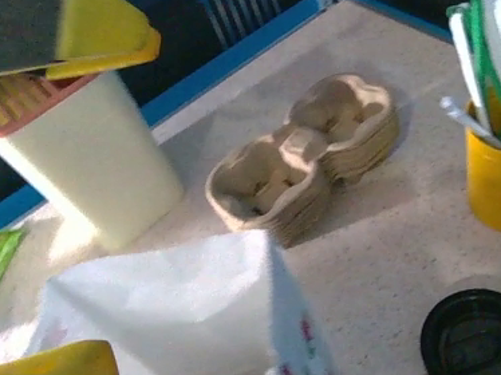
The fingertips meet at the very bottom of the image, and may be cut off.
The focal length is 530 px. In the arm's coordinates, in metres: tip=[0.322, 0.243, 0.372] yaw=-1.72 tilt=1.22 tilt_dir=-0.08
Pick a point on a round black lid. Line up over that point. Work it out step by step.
Round black lid: pixel (480, 335)
Going straight down, the gripper lands: below the image
Offset right in the image ~ 0.057 m
Offset up in the image ~ 0.154 m
Image right, in the arm's axes = (cos(yaw), sin(yaw)) = (cos(-1.72), sin(-1.72)) = (-0.149, -0.989)
Image up, in the arm's axes = (-sin(yaw), cos(yaw)) = (0.989, -0.149)
Move = offset right * image right + offset up * image up = 0.057 * (-0.149, -0.989) + 0.154 * (0.989, -0.149) = (0.144, -0.079) m
New position = tip + move = (0.322, 0.243) + (0.144, -0.079) = (0.466, 0.164) m
Length of the move = sqrt(0.144**2 + (-0.079)**2) = 0.164 m
Lined up before moving (within 0.02 m)? 0.164 >= 0.02, so no
